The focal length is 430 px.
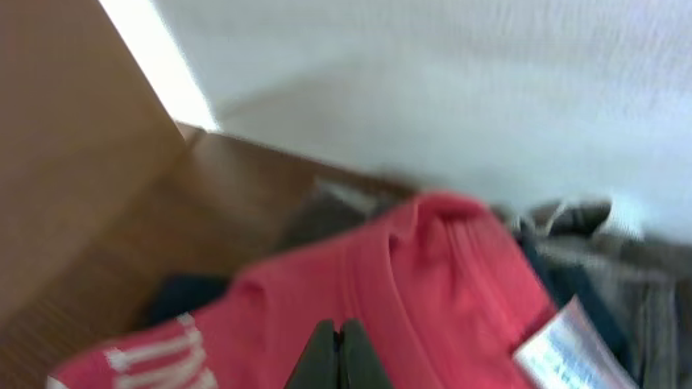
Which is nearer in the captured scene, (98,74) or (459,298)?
(459,298)

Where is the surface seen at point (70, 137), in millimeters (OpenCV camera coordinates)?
(-207, -43, 317)

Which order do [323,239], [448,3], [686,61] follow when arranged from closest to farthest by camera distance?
1. [686,61]
2. [448,3]
3. [323,239]

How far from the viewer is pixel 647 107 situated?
0.631ft

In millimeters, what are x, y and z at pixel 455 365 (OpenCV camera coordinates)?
(42, 65, 164)

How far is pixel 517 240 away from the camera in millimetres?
193

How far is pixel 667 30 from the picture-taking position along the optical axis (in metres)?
0.167

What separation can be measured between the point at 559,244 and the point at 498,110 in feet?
0.265

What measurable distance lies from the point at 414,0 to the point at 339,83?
8.5 cm

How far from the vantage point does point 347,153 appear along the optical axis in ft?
1.101

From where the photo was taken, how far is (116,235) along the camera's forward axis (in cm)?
35.2

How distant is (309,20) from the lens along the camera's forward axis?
258 millimetres

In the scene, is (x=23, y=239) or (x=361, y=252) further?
(x=23, y=239)

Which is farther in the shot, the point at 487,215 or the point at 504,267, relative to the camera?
the point at 487,215

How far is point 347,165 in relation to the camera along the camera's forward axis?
0.346 metres

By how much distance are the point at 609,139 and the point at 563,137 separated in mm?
21

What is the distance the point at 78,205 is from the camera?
33.6 cm

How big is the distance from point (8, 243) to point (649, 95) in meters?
0.400

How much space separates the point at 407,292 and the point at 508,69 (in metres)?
0.122

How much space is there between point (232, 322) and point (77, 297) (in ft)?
0.633

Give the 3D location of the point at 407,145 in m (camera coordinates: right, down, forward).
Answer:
(0.042, -0.034, 0.294)

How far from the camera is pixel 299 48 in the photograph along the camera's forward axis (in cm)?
28.0

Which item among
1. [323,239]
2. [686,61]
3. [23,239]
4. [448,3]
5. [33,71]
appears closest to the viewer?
[686,61]
